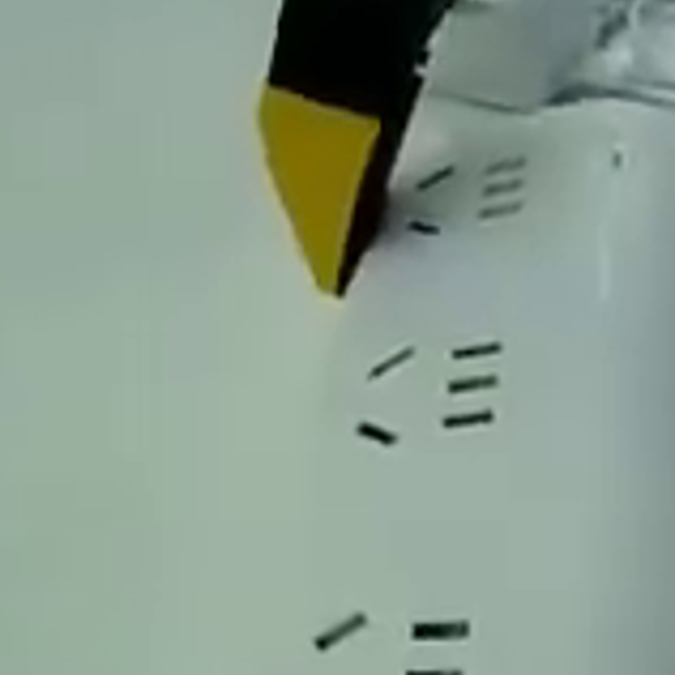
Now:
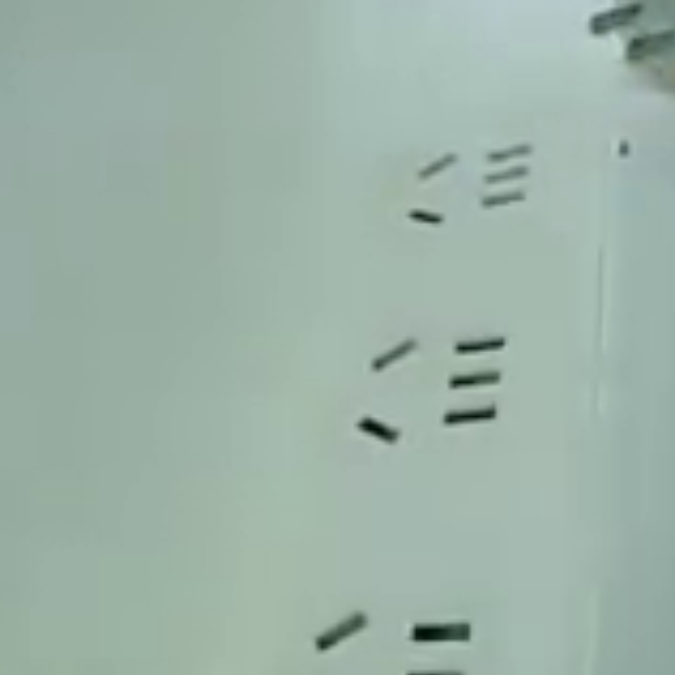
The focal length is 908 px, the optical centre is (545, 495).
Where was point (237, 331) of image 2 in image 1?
[269, 315]
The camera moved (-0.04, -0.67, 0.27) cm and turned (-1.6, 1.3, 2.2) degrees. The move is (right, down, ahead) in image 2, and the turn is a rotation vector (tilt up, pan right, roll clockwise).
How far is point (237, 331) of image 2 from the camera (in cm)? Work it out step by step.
Match in image 1: (269, 315)
Lens distortion: too large to triangulate
Estimated depth: about 17.3 cm
